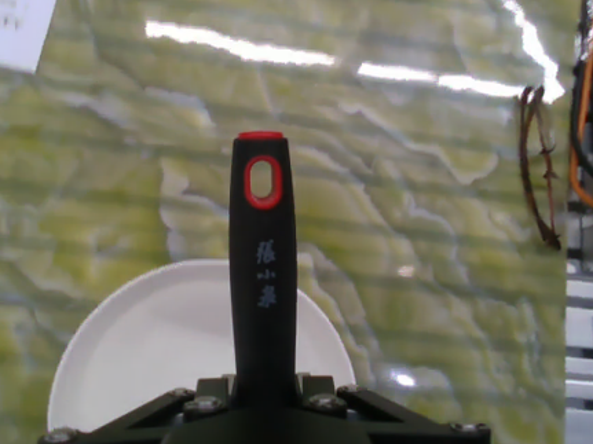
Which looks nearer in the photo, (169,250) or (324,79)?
(169,250)

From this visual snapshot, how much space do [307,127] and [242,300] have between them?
1.169ft

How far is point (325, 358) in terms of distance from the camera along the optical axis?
1.351 feet

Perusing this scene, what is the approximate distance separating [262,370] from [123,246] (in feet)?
1.077

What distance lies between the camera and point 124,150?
0.464m

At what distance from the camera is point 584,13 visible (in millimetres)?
547

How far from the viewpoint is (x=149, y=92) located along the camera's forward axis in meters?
0.473

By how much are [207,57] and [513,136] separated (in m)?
0.261

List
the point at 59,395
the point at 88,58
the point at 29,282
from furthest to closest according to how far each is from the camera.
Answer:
the point at 88,58, the point at 29,282, the point at 59,395

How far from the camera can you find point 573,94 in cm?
54.0

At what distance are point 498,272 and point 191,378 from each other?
25.6 cm

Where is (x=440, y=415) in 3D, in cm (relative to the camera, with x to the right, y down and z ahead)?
(11.0, 14.8, 48.1)

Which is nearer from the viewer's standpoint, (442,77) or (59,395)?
(59,395)

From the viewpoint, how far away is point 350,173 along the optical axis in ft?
1.621

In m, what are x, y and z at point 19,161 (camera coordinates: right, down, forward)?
(-0.202, -0.044, 0.449)

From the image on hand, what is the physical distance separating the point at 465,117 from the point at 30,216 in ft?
1.147

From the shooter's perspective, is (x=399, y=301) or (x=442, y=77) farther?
(x=442, y=77)

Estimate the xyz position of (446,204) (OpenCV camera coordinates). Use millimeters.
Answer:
(121, -14, 506)

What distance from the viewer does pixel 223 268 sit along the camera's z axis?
408 mm

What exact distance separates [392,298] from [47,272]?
25.8cm

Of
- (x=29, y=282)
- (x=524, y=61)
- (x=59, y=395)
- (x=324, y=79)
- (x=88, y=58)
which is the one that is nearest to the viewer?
(x=59, y=395)

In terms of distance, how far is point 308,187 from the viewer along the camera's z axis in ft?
1.597

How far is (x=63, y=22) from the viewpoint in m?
0.467
